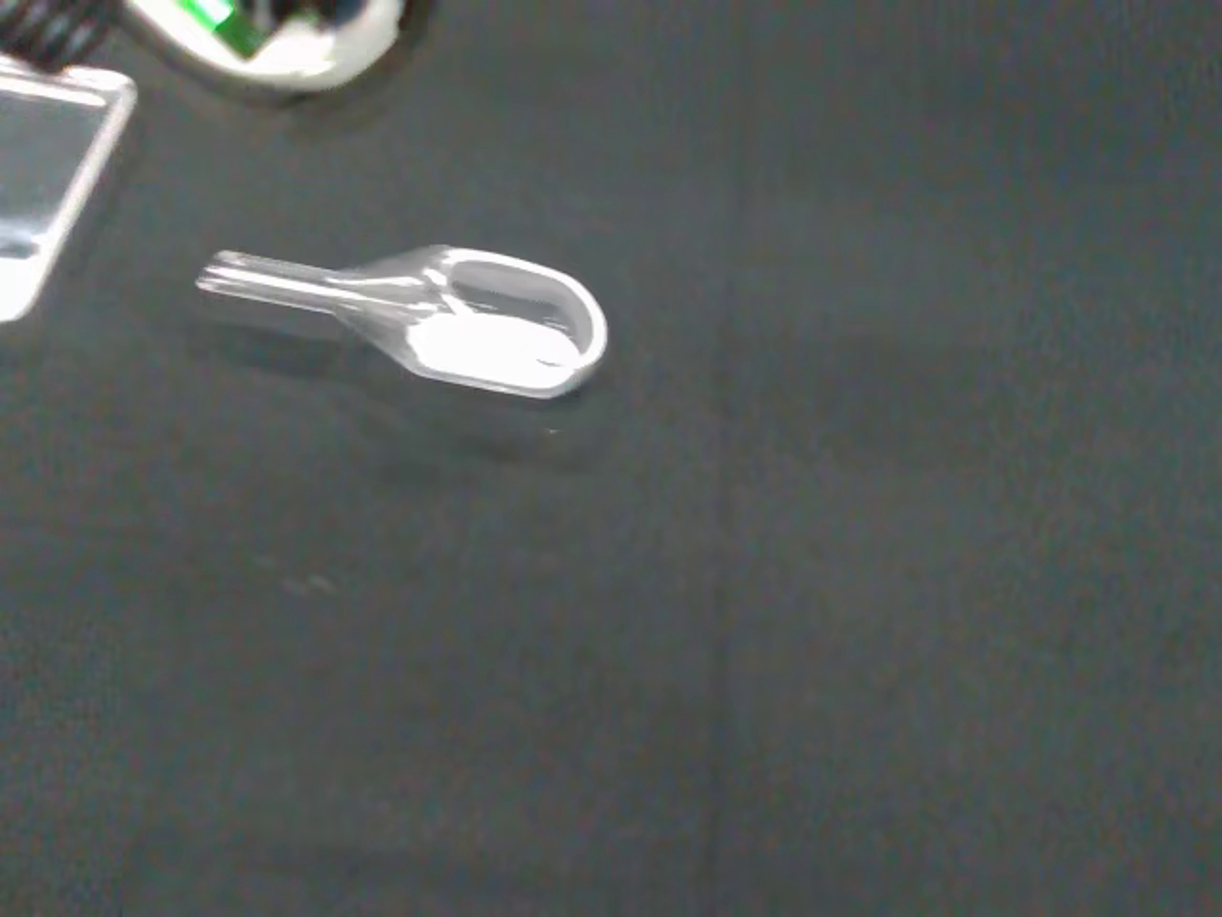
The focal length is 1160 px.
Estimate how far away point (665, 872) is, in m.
0.25
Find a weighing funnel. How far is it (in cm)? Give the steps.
Position in the image: (468, 331)
Edge pixels: (208, 265), (607, 345)
Size in pixels = √((607 − 208)² + (345 − 265)²) = 407 px
Actual size ≈ 11.1 cm
Distance from the camera = focal length × actual size / size in pixels = 1160 × 11.1 / 407 = 31.6 cm
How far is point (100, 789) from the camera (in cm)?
24.5
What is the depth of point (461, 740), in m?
0.26
